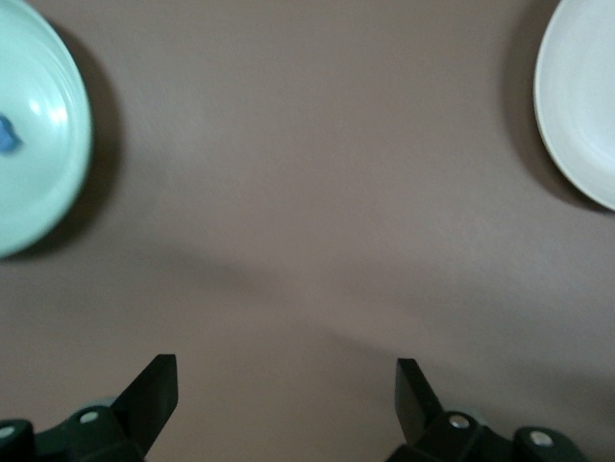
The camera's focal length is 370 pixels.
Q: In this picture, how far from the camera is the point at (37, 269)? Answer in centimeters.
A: 30.0
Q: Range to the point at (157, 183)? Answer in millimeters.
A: 294
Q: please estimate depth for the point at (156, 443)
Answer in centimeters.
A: 31.2
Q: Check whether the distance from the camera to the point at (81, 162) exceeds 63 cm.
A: nope
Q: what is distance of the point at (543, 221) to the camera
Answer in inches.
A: 11.6
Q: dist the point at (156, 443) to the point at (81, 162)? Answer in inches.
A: 9.3
